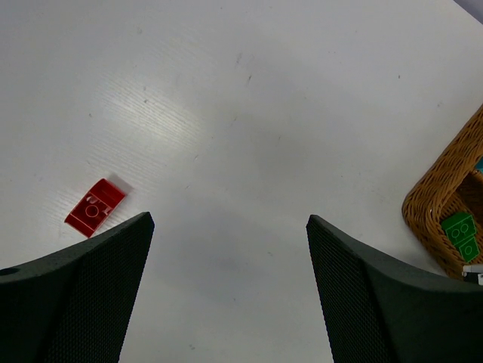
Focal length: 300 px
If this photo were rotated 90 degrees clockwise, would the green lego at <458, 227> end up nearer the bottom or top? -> bottom
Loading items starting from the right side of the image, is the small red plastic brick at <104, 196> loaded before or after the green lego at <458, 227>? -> after
